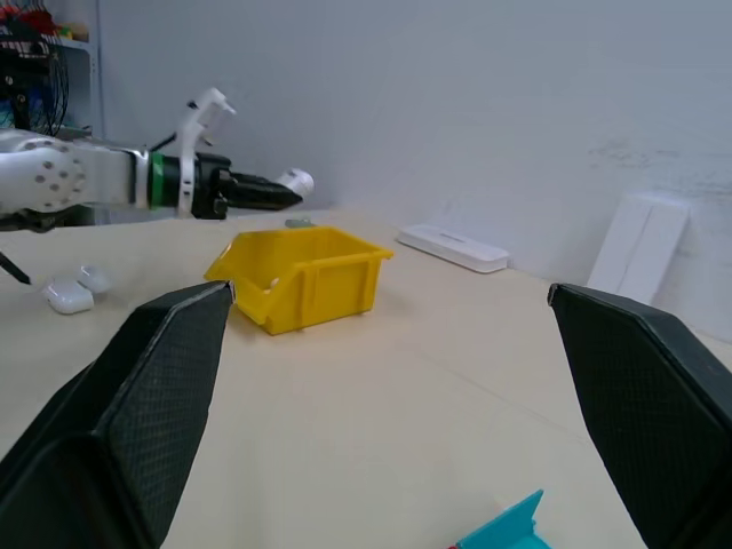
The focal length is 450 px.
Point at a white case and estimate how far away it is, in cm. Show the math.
Location: (476, 256)
Edge pixels: (402, 230), (506, 266)
Apparent span = √((506 - 402)² + (266 - 230)²) = 110 px
Real span ≈ 20.0 cm
Depth = focal length × real span / apparent span = 450 × 20.0 / 110 = 81.8 cm
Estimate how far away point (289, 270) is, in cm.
43.2
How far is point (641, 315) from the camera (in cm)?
7.2
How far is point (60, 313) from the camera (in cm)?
43.9
